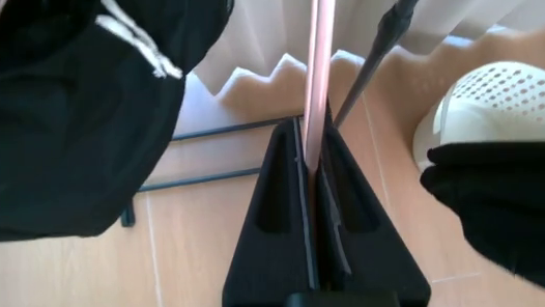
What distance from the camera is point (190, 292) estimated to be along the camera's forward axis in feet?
3.92

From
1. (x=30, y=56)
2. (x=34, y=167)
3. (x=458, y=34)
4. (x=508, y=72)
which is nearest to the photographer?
(x=30, y=56)

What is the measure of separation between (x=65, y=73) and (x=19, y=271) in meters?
1.25

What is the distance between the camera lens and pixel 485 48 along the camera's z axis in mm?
1271

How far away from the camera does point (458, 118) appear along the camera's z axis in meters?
1.20

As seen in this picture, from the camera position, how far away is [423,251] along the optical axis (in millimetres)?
1174

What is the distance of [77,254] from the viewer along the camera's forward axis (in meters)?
1.23

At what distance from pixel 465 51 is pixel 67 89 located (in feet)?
4.53

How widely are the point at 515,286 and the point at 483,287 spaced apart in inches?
4.20

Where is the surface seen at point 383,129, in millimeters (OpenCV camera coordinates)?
(413, -91, 1246)

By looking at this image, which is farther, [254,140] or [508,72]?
[254,140]

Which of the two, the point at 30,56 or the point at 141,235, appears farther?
the point at 141,235

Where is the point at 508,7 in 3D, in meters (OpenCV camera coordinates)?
(0.725, -0.449, 1.007)

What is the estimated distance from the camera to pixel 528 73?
94.6 cm

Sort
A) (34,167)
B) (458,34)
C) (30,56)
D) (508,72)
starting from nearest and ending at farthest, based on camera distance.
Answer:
(30,56) → (34,167) → (508,72) → (458,34)

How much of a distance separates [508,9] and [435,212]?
0.69 meters

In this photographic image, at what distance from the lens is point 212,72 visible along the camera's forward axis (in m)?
1.10

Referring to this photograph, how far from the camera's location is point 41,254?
4.039 ft

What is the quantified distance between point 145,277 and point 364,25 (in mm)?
1118

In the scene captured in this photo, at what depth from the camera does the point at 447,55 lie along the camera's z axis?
1278mm

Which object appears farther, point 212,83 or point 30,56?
point 212,83

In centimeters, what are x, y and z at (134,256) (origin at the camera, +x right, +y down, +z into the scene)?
(-49.2, 36.7, 121.9)

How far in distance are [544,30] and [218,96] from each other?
128.0 cm
